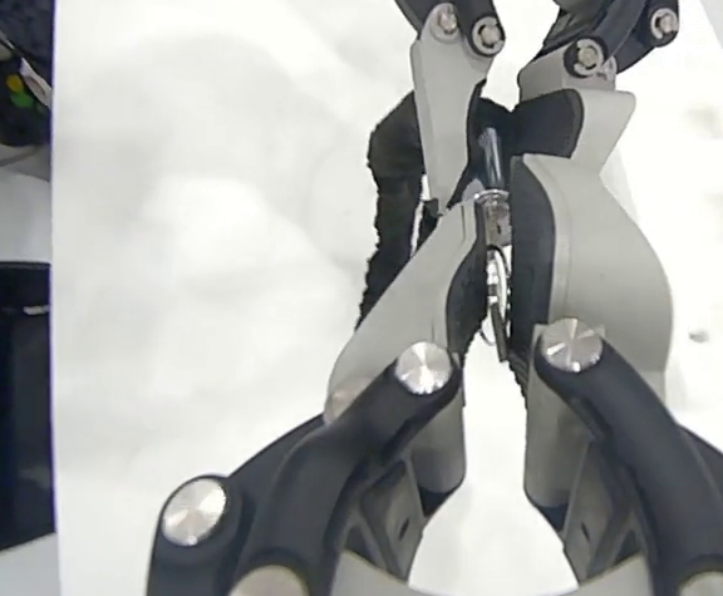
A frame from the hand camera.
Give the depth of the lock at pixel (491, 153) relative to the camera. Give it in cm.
Looks like 15.8cm.
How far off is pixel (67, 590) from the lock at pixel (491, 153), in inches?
About 14.8in apart.
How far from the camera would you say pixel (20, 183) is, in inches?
It's about 30.1in away.
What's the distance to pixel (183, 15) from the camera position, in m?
Its depth is about 0.503m.
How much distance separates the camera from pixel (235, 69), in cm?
It's roughly 49.4cm from the lens.
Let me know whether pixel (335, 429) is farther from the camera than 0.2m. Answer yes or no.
No
